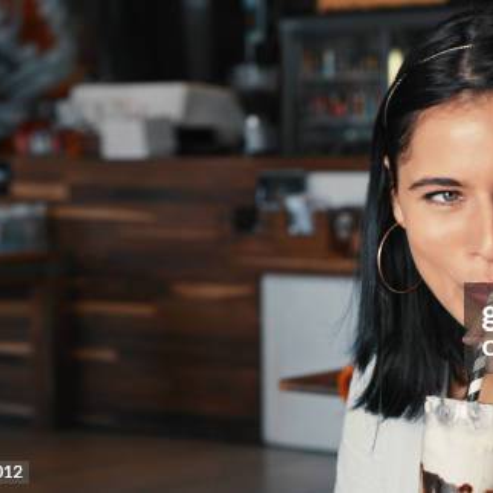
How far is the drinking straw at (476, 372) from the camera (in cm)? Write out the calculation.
Opposite edges: (481, 349), (469, 401)
Real span ≈ 3.0 cm
Span in pixels = √((481 − 469)² + (401 − 349)²) = 53 px
Focal length ≈ 1370 px
Distance = focal length × real span / span in pixels = 1370 × 3.0 / 53 = 77.5 cm
